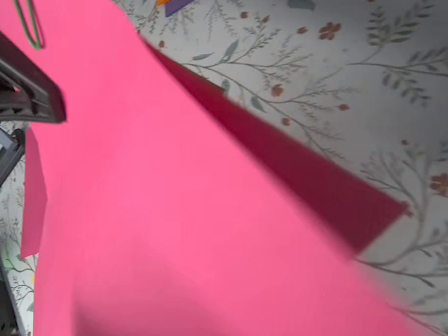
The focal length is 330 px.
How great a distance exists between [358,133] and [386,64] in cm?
5.3

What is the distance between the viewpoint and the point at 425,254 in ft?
0.787

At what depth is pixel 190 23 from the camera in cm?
39.4

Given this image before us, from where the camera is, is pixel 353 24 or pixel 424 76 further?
pixel 353 24

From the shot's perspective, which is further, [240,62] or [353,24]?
[240,62]

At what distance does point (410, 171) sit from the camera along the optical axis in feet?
0.838

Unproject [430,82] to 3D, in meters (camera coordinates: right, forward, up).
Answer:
(0.135, 0.265, 0.055)

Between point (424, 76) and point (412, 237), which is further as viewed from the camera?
point (424, 76)

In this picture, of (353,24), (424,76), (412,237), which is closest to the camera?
(412,237)

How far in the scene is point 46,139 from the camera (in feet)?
0.428

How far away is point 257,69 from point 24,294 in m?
0.410

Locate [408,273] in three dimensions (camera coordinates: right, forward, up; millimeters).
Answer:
(111, 241, -62)

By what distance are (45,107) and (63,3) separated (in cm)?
3.9

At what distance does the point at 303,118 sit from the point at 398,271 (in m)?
0.123

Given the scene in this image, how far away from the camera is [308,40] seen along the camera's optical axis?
31.6 centimetres

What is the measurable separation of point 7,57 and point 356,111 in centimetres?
24.7

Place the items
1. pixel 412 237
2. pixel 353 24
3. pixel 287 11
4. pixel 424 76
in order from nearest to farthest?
1. pixel 412 237
2. pixel 424 76
3. pixel 353 24
4. pixel 287 11

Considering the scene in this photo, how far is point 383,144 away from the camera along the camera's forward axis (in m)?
0.267

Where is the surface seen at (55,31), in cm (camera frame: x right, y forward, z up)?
(-5.4, 9.7, 4.1)

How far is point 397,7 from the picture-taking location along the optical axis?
0.289m

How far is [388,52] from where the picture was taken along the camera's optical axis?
0.283 metres

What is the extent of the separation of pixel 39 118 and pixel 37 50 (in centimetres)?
2.5

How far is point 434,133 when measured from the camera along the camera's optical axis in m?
0.256
